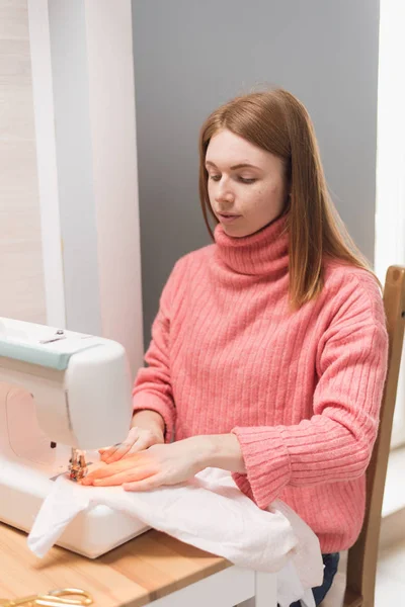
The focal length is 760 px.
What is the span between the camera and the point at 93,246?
1.50 m

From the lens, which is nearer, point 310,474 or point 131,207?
point 310,474

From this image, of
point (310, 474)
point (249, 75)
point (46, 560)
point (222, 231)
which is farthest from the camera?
point (249, 75)

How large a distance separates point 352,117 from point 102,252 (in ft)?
2.80

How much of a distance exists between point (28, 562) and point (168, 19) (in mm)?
1109

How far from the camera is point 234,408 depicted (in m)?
1.31

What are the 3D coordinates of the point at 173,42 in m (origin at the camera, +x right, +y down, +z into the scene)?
(-0.06, -0.54, 1.57)

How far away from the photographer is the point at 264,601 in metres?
0.98

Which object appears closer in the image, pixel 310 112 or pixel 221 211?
pixel 221 211

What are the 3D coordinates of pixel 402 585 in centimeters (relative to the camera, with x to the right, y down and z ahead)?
(54, 76, 203)

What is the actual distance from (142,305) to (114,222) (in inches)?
8.0

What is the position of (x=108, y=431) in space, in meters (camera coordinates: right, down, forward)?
(-0.12, 0.16, 0.93)

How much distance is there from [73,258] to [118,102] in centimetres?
32

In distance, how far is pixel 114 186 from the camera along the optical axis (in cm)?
151

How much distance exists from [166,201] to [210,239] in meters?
0.15

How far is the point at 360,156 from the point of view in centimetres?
203

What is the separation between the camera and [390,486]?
7.53 ft

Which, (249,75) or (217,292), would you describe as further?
(249,75)

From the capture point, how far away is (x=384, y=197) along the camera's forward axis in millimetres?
2408

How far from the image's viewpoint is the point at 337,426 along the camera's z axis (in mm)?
1138

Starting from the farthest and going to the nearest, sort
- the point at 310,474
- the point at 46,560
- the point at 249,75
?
1. the point at 249,75
2. the point at 310,474
3. the point at 46,560

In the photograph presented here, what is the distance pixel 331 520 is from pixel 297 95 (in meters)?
1.04

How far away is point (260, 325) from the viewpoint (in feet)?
4.26
